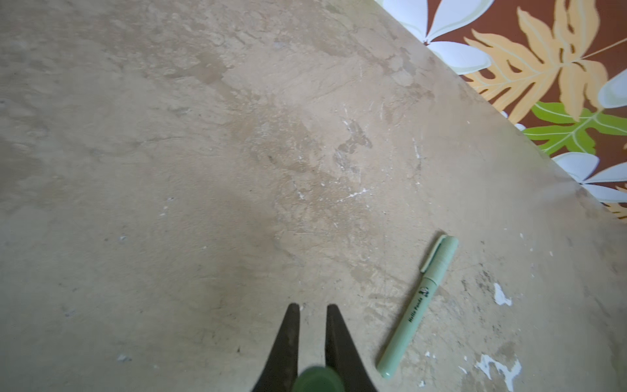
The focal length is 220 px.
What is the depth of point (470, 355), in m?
0.193
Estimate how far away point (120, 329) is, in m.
0.106
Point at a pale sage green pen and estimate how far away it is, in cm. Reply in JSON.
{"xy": [441, 255], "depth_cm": 20.4}
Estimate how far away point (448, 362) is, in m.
0.181
